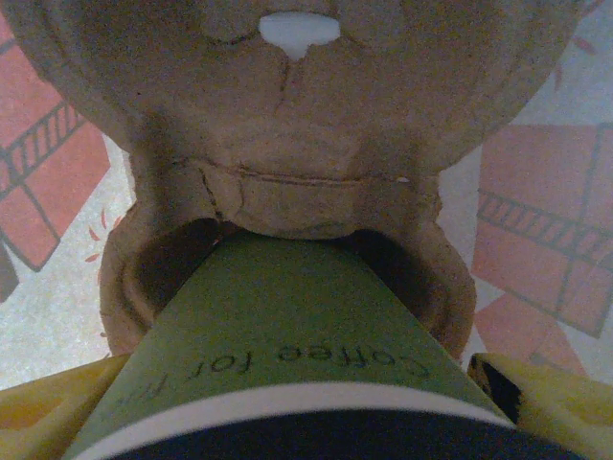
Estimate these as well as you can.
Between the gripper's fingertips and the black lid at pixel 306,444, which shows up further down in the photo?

the black lid at pixel 306,444

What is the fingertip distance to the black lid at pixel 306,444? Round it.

approx. 5 cm

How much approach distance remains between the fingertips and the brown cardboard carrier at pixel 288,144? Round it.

approx. 2 cm

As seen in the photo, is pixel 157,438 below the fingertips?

yes

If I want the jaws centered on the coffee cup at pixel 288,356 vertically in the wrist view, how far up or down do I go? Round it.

3 cm up

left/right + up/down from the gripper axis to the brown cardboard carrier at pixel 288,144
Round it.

0 cm to the left / 5 cm up

